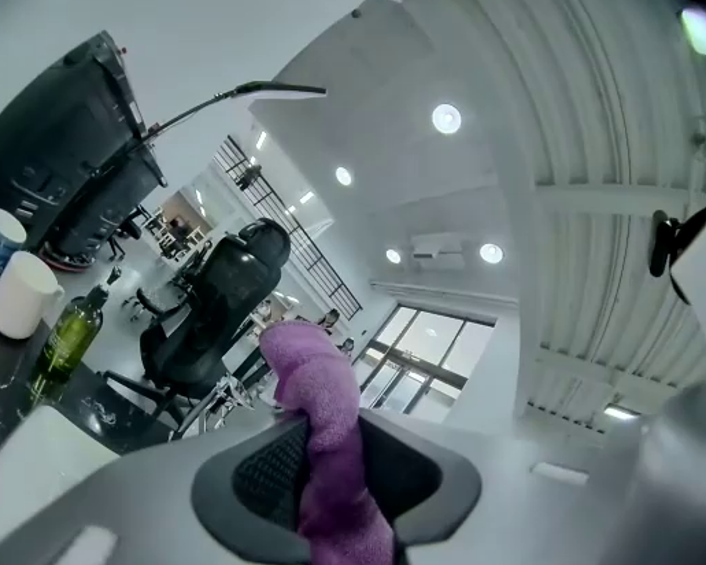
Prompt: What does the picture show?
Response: A gripper holds a twisted purple cloth in a bright indoor space with a black office chair and a dark table nearby.

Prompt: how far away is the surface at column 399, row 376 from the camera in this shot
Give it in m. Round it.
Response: 5.1

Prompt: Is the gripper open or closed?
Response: Closed on something

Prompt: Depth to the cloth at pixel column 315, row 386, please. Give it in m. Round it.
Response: 0.1

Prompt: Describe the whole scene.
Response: This is a tilted, wide-angle view of a large white room with round ceiling lights, tall windows and a ribbed ceiling. A black office chair stands beside a dark table that has a green bottle and a white mug on it. In the foreground, a dark gripper is holding a purple cloth.

